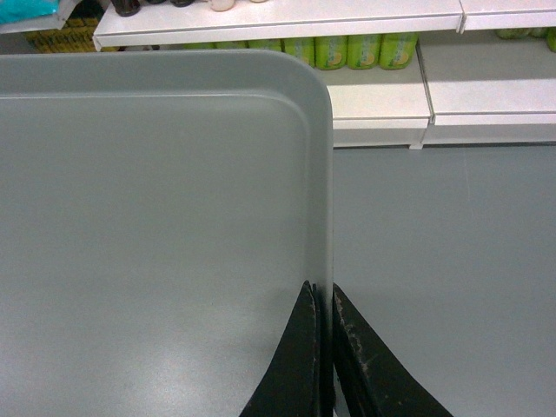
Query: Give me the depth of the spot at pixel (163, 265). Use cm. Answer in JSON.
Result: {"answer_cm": 11.5}
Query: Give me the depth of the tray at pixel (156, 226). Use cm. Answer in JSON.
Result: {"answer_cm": 12.3}
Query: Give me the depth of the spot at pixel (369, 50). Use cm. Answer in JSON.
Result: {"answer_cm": 104.3}
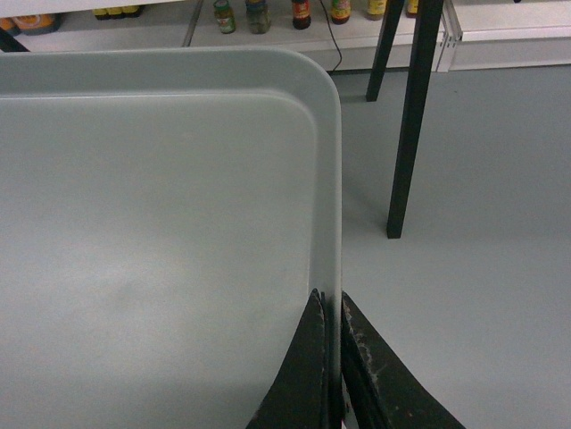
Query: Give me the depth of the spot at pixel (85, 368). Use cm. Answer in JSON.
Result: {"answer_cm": 10.0}
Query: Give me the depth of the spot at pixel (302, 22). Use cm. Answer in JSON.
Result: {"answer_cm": 125.8}
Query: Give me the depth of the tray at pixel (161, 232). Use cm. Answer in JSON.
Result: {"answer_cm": 12.0}
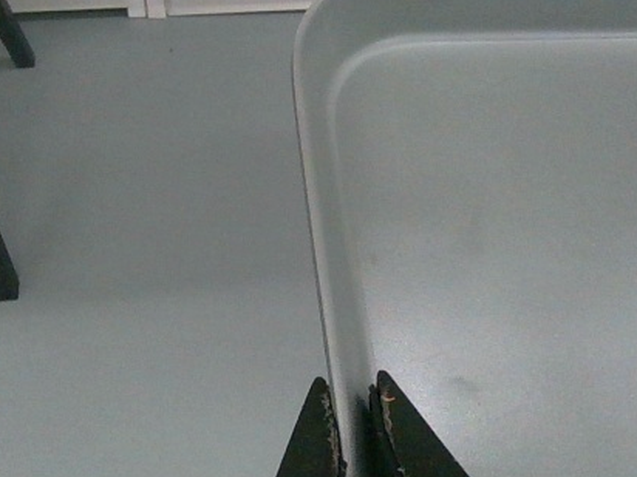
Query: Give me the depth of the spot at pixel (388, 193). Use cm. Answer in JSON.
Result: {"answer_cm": 12.8}
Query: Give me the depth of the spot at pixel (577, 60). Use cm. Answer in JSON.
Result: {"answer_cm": 15.0}
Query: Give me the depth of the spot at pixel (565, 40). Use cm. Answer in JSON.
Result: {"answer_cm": 15.3}
